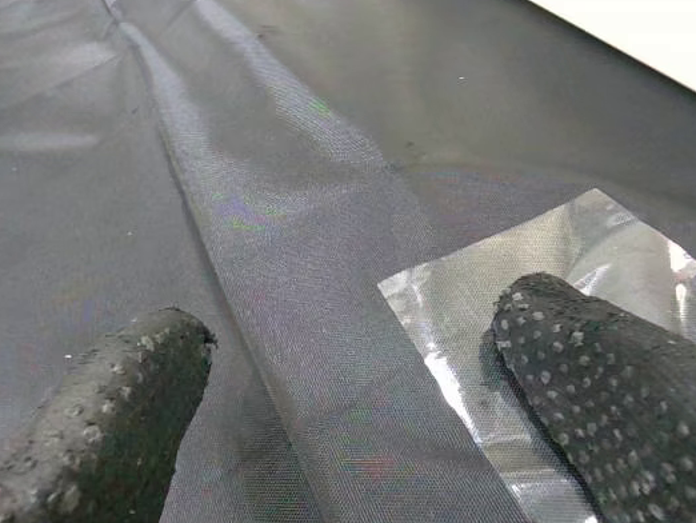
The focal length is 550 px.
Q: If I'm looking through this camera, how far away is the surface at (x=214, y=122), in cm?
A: Approx. 18.9 cm.
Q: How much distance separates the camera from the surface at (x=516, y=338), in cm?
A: Approx. 9.3 cm.
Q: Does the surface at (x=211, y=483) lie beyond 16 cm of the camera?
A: No.
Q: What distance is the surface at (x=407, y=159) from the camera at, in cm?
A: Approx. 15.8 cm.
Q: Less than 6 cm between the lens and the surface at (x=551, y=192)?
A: No.
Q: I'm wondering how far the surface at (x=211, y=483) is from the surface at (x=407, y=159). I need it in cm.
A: Approx. 10.0 cm.
